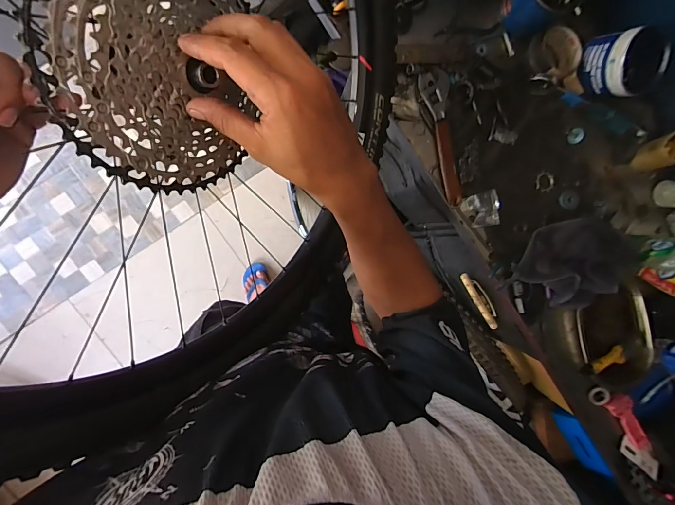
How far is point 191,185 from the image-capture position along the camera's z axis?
0.337m

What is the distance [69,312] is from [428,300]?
1457mm

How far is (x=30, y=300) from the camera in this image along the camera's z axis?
51.51 inches

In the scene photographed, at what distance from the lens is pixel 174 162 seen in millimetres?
309

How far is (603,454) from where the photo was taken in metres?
0.708

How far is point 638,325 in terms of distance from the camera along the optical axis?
678mm

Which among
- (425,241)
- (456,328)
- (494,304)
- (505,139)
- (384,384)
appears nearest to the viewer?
(384,384)

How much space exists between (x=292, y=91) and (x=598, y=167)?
2.271ft

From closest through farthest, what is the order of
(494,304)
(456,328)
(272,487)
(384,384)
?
(272,487) < (384,384) < (456,328) < (494,304)

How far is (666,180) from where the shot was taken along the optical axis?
671mm

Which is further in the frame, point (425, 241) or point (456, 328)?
point (425, 241)

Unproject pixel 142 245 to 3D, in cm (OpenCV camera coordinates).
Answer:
(-72.8, -2.8, 131.1)

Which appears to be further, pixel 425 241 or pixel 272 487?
pixel 425 241

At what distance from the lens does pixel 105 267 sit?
132.9 cm

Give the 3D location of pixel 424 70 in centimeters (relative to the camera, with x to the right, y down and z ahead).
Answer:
(14.9, -31.2, 59.7)

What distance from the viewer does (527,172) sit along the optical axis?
654 mm

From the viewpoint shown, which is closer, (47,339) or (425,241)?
(425,241)

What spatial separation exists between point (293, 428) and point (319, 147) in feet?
0.697

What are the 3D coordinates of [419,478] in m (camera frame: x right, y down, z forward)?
(0.055, 0.151, 0.234)

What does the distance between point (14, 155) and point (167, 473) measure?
28.3 centimetres

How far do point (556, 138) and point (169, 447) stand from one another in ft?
2.466

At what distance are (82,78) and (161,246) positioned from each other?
47.72 inches

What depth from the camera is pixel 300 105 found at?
0.235 m
